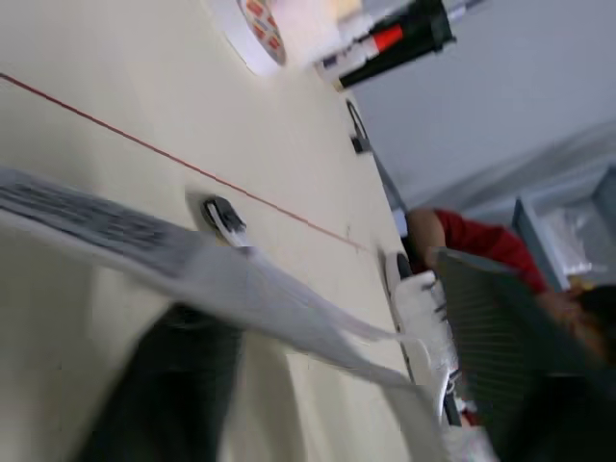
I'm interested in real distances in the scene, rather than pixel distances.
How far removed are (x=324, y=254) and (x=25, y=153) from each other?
21.0 cm

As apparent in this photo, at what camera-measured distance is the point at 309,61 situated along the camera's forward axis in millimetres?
404

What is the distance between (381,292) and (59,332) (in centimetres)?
35.8

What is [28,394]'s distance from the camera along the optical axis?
8.0 centimetres

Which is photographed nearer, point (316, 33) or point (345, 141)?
point (316, 33)

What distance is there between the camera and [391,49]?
53.3 centimetres

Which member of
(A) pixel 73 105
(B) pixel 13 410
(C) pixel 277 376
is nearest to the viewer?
(B) pixel 13 410

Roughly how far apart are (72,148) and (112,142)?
0.063 ft

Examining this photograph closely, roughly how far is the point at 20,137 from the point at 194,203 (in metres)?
0.07

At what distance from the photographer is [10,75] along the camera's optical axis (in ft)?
0.34

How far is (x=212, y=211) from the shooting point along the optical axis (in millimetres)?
163

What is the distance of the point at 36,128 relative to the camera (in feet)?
0.34

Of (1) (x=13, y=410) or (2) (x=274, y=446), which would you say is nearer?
(1) (x=13, y=410)

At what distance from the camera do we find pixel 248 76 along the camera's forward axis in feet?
0.93

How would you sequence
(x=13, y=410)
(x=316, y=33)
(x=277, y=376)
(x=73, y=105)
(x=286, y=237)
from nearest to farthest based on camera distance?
1. (x=13, y=410)
2. (x=73, y=105)
3. (x=277, y=376)
4. (x=286, y=237)
5. (x=316, y=33)

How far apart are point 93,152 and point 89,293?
50 millimetres

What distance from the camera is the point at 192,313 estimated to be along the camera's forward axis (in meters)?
0.07

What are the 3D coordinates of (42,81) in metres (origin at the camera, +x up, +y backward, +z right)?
(0.046, -0.114, -0.082)

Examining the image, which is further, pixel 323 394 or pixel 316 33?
pixel 316 33

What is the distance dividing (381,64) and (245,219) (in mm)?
448

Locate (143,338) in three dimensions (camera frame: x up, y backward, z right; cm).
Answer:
(-1.9, -6.8, -3.0)

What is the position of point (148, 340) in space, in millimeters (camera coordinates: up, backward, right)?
(-19, -67, -29)

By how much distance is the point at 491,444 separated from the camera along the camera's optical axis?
0.07m
